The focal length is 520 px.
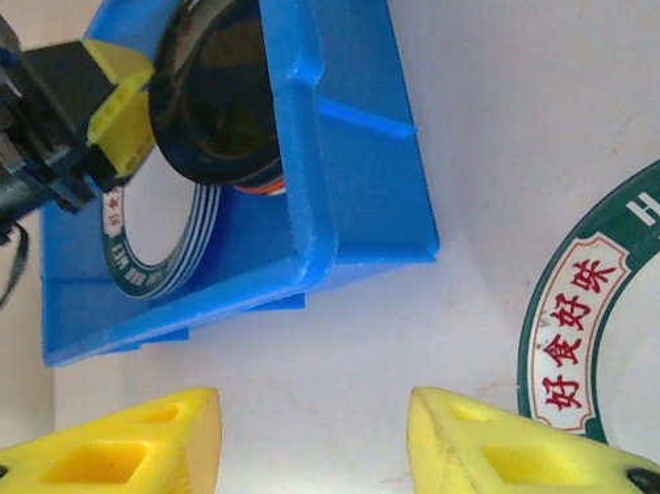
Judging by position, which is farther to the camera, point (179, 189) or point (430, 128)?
point (179, 189)

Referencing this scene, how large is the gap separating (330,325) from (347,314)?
0.016m

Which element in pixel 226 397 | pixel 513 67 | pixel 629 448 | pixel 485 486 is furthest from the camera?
pixel 226 397

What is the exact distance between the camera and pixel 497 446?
0.072m

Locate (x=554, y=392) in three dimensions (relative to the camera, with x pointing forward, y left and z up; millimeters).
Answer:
(201, -85, -55)

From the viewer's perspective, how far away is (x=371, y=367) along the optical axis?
0.286 m

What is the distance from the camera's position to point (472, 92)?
0.803 feet

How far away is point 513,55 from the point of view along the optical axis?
230 mm

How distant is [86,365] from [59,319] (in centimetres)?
23.4

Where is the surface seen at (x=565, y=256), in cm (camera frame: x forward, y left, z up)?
(19.4, -8.7, -0.4)

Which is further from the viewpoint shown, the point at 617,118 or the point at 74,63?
the point at 74,63

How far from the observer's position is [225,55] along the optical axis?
1.012 ft

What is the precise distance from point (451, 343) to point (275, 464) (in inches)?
6.57

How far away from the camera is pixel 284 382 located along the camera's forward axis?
0.342 meters

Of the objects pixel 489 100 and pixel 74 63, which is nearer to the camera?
pixel 489 100

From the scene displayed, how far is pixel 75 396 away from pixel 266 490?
0.425 meters

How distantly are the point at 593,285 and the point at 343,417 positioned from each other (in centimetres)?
16.3

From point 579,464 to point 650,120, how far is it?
0.547ft

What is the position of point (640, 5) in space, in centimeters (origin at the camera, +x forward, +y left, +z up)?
(19.3, -11.6, 9.0)

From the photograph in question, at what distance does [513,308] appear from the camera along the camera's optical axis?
22.7 cm

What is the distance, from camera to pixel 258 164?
29.1 centimetres

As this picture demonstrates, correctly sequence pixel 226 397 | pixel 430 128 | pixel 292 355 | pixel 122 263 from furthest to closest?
1. pixel 122 263
2. pixel 226 397
3. pixel 292 355
4. pixel 430 128

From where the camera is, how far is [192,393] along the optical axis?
87 mm
